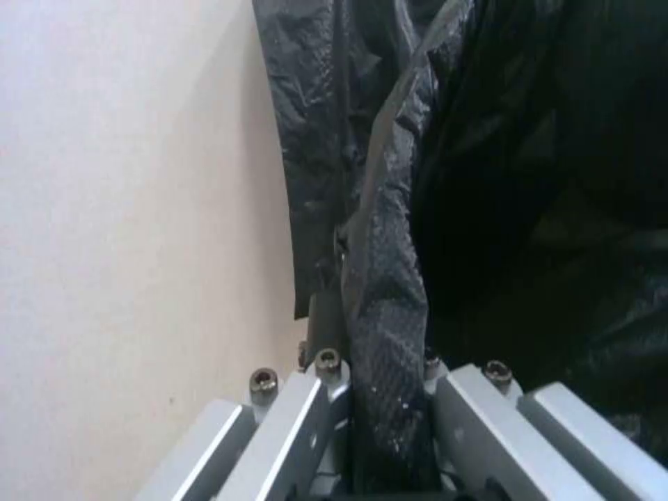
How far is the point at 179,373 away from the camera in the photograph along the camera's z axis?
347 mm

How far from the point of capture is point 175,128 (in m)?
0.292

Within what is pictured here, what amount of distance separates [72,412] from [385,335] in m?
0.346

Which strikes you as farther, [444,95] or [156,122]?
[156,122]

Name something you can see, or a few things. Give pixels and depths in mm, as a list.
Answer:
- bag (390, 279): 101 mm

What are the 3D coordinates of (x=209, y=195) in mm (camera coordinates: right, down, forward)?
(-117, -42, 318)

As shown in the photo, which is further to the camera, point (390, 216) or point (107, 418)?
point (107, 418)

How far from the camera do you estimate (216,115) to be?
0.304 m

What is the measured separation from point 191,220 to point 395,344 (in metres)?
0.271

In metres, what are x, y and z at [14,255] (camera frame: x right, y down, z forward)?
(-0.257, -0.001, 0.269)

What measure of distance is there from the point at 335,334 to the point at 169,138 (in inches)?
9.73

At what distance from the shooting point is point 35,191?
0.265 metres

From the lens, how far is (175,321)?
334mm

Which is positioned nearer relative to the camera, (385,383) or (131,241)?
(385,383)

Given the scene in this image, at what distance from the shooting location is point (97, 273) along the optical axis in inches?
11.64

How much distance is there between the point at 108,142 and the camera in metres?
0.275

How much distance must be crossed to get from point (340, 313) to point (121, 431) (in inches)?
12.72

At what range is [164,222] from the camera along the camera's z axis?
0.307 metres
